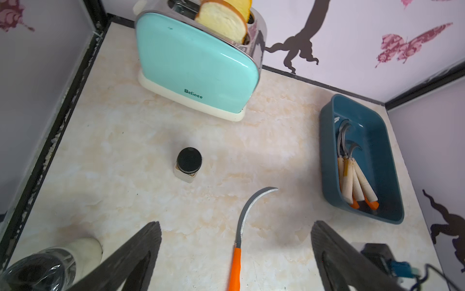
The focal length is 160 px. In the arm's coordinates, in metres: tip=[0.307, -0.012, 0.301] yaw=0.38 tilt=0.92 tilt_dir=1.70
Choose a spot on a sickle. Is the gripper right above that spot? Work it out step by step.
Sickle: pixel (236, 264)
Where the gripper would land: (193, 219)
Offset right in the image ≈ 0.092 m
Offset up in the image ≈ -0.079 m
Image right, in the arm's axes = (cos(yaw), sin(yaw)) = (cos(0.38), sin(0.38)) = (0.929, 0.371)
Image up, in the arm's axes = (-sin(yaw), cos(yaw)) = (-0.371, 0.929)
Move = offset right × image right + offset up × image up = 0.092 × (0.929, 0.371) + (-0.079) × (-0.371, 0.929) = (0.115, -0.039) m
Goal = tip + move = (0.307, -0.012) + (0.115, -0.039) = (0.422, -0.051) m
Distance to move = √(0.115² + (-0.039)²) = 0.121 m
Lined up (within 0.02 m)? 0.121 ≥ 0.02, so no
